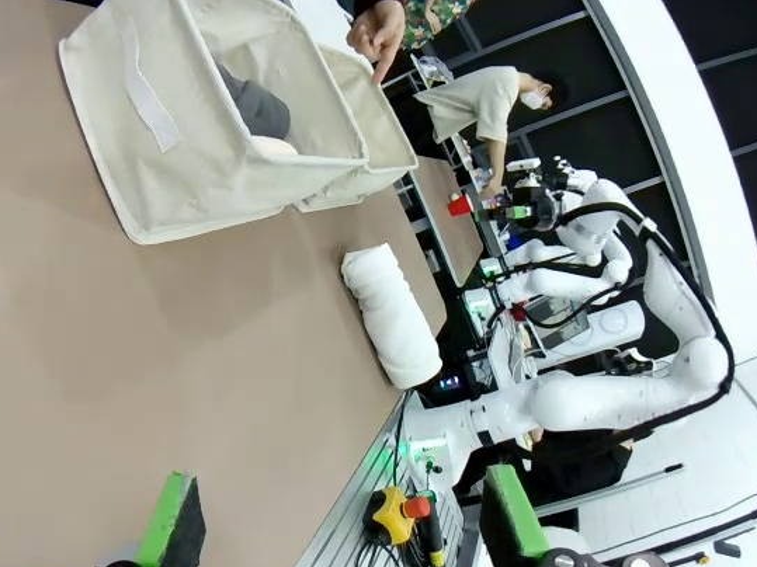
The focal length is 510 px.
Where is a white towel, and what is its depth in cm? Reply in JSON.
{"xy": [392, 315], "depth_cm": 71.1}
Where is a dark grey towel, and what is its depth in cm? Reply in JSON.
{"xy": [254, 103], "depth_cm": 50.3}
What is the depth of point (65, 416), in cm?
28.7
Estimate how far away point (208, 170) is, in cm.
34.9
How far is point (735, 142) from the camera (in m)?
3.00
